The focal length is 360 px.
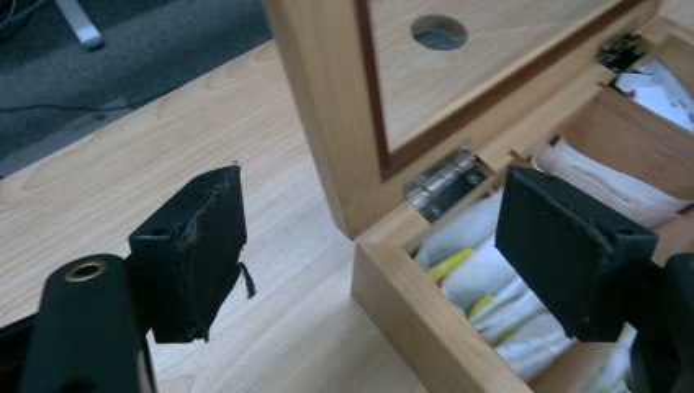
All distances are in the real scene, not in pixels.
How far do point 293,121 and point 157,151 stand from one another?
9.5 centimetres

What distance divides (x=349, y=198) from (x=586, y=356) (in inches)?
3.85

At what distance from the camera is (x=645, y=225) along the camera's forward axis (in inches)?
6.60

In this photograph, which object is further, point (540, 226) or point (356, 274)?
point (356, 274)

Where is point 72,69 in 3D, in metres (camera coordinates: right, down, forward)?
(-0.939, -0.436, 1.207)

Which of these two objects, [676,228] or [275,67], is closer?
[676,228]

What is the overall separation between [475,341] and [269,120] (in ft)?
0.66

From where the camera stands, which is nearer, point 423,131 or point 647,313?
point 647,313

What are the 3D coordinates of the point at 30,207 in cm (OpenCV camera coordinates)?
(-19.7, 0.6, 21.9)

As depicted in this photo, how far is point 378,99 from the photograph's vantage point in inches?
4.15

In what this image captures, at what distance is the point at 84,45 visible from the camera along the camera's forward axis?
48.72 inches

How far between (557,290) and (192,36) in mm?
1509

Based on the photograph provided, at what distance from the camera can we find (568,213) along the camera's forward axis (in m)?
0.06

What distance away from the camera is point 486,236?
0.530 ft

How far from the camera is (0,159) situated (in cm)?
102.6

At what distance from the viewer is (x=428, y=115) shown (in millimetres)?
261

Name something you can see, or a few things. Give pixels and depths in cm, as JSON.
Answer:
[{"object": "upright lid", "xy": [328, 105], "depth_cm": 9.7}]

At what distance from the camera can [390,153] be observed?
0.418 ft
